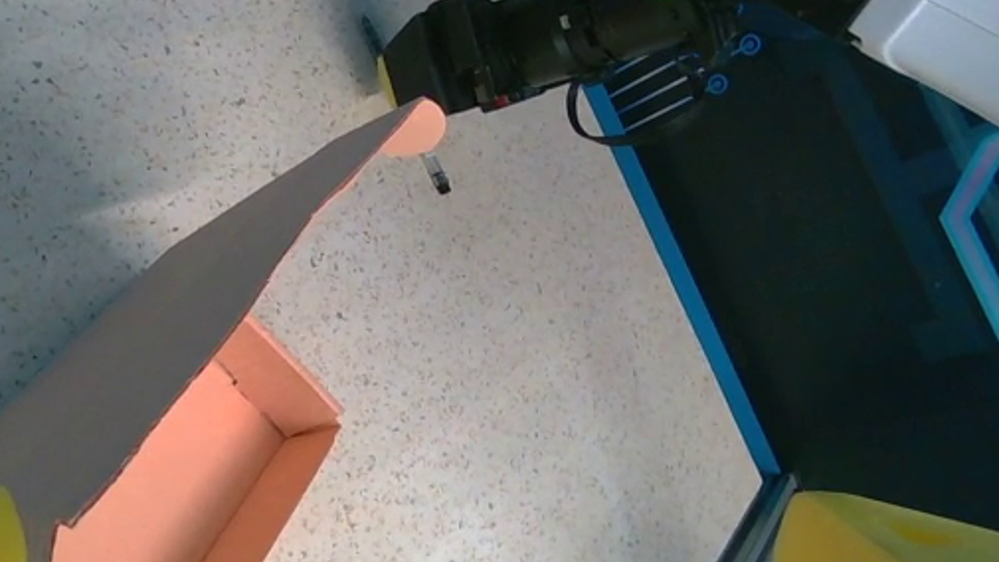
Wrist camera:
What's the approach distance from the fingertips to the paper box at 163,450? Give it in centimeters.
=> Around 18.0 centimeters to go.
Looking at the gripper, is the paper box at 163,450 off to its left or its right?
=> From what I can see, left.
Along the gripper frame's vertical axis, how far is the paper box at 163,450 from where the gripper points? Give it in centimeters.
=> It's 15.1 centimeters down.
